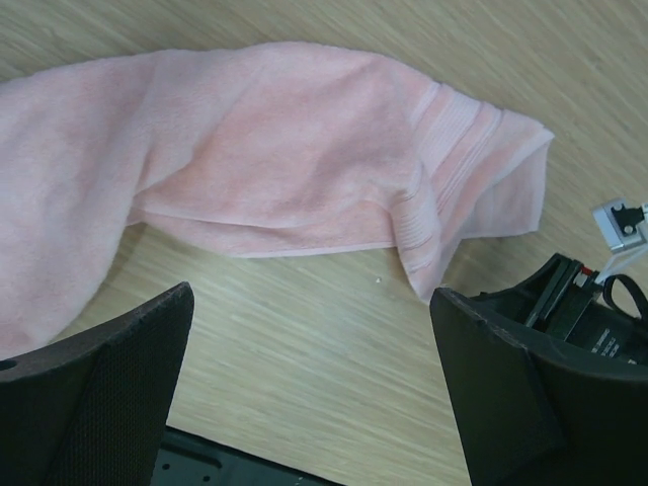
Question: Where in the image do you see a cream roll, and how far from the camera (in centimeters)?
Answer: The camera can't see the cream roll from here.

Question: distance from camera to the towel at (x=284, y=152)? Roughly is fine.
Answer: It's about 35 centimeters away.

